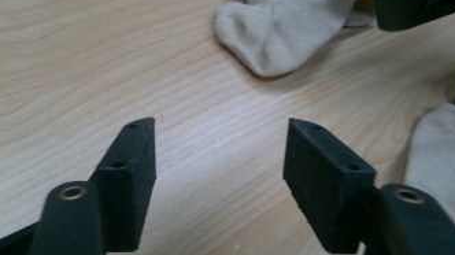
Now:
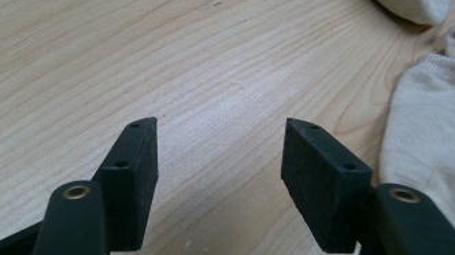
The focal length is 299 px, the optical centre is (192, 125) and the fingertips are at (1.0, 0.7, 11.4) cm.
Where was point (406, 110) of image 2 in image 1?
[424, 149]
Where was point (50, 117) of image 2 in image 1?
[116, 125]
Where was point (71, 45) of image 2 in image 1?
[134, 64]
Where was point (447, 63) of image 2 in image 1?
out of view
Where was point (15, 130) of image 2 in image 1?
[87, 134]
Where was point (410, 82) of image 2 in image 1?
[428, 126]
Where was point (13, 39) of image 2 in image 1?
[83, 53]
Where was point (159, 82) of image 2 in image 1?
[211, 105]
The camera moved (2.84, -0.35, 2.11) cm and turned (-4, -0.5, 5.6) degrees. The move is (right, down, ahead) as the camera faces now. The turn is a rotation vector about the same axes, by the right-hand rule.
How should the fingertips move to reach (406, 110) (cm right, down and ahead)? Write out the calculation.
In image 1: (424, 149)
Lens distortion: small
Corrected for the turn = (424, 149) rotated by (4, 0.5, -5.6) degrees = (428, 105)
Shift in x = 428 − 406 = 22 px
Pixels from centre = 428 − 192 = 236 px
Depth = (focal length × move right − pixels from centre × move ahead) ÷ shift = (299 × 2.84 − 236 × 2.11) ÷ 22 = (849.16 − 497.96) ÷ 22 = 351.2 ÷ 22 = 16.0 cm
Right of the camera = (x − centre x) × depth ÷ focal length = (406 − 192) × 16.0 ÷ 299 = 11.5 cm
Down from the camera = (y − centre y) × depth ÷ focal length = (110 − 125) × 16.0 ÷ 299 = -0.8 cm
From the fingertips = (right, down, depth) − fingertips = (11.5, -0.8, 16.0) − (1.0, 0.7, 11.4) = (10.5, -1.5, 4.6) cm
Would closing now pinch that exact spot? no
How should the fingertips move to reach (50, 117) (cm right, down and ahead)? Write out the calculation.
In image 1: (116, 125)
Lens distortion: small
Corrected for the turn = (116, 125) rotated by (4, 0.5, -5.6) degrees = (118, 111)
Shift in x = 118 − 50 = 68 px
Pixels from centre = 118 − 192 = -74 px
Depth = (focal length × move right − pixels from centre × move ahead) ÷ shift = (299 × 2.84 − (-74) × 2.11) ÷ 68 = (849.16 − (-156.14)) ÷ 68 = 1005.3 ÷ 68 = 14.8 cm
Right of the camera = (x − centre x) × depth ÷ focal length = (50 − 192) × 14.8 ÷ 299 = -7.0 cm
Down from the camera = (y − centre y) × depth ÷ focal length = (117 − 125) × 14.8 ÷ 299 = -0.4 cm
From the fingertips = (right, down, depth) − fingertips = (-7.0, -0.4, 14.8) − (1.0, 0.7, 11.4) = (-8.0, -1.1, 3.4) cm
Would closing now pinch that exact spot? no
